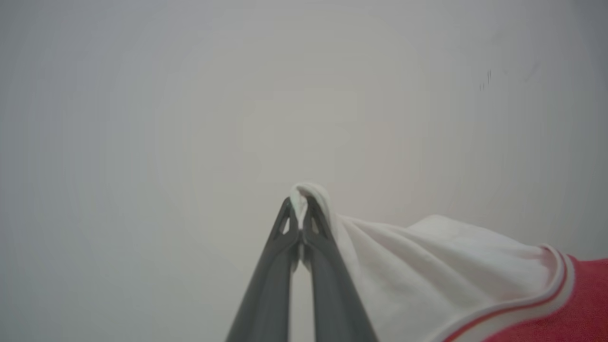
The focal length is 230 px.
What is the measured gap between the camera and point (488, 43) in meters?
0.343
